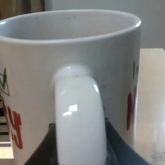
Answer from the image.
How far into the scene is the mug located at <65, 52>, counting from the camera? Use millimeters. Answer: The depth is 115 mm.
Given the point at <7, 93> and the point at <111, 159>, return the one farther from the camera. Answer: The point at <7, 93>, by depth.
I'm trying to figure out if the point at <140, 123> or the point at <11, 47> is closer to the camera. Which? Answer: The point at <11, 47> is closer to the camera.
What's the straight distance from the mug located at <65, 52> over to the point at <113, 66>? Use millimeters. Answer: It comes to 28 mm.
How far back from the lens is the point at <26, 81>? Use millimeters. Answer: The point at <26, 81> sits about 121 mm away.
